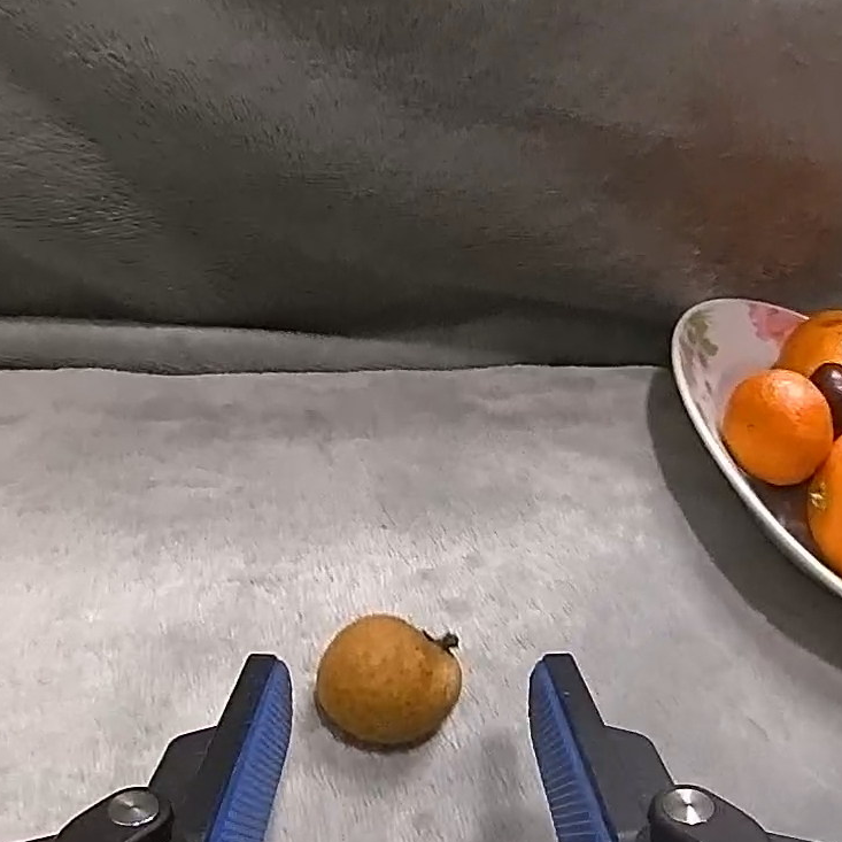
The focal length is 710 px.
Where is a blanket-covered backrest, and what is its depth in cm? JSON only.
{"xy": [254, 74], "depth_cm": 14.9}
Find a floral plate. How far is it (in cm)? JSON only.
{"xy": [725, 464], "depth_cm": 18.9}
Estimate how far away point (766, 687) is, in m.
0.175
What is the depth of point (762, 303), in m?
0.273
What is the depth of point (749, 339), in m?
0.268
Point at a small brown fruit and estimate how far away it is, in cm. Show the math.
Location: (388, 679)
Edges: (318, 662), (455, 707)
Apparent size = sqrt((455 - 318)^2 + (707 - 662)^2) = 144 px
True size: about 2.9 cm
Distance from the camera = focal length * true size / apparent size = 710 * 2.9 / 144 = 14.3 cm
